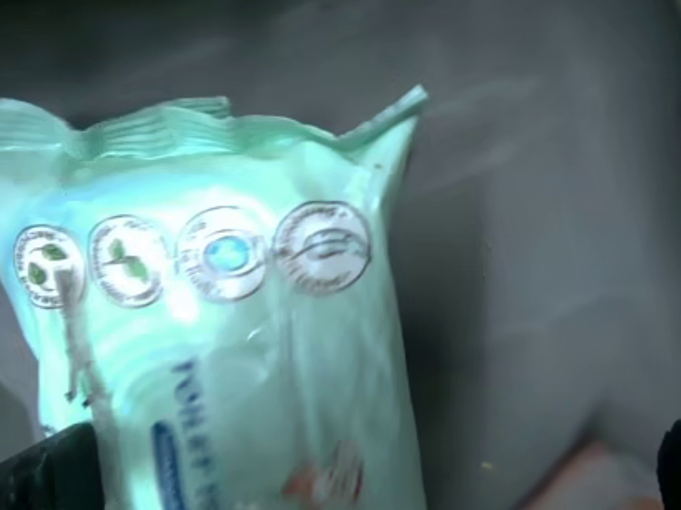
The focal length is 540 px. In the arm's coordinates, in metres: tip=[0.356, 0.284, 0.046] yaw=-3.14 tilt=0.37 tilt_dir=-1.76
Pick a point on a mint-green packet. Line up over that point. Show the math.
Mint-green packet: at (183, 221)
Where the gripper would land: (381, 452)
Error right in the image ≈ -0.031 m
Error up in the image ≈ 0.041 m
Image right, in the arm's axes = (cos(yaw), sin(yaw)) = (cos(-3.14), sin(-3.14)) = (-1.000, -0.002)
Image up, in the arm's axes = (-sin(yaw), cos(yaw)) = (0.002, -1.000)
Move = error right × image right + error up × image up = -0.031 × (-1.000, -0.002) + 0.041 × (0.002, -1.000) = (0.031, -0.041) m
Target = tip + move = (0.356, 0.284) + (0.031, -0.041) = (0.387, 0.243) m
Distance to move = √(0.031² + (-0.041)²) = 0.051 m
Lined up already (within 0.02 m)? 0.051 ≥ 0.02, so no
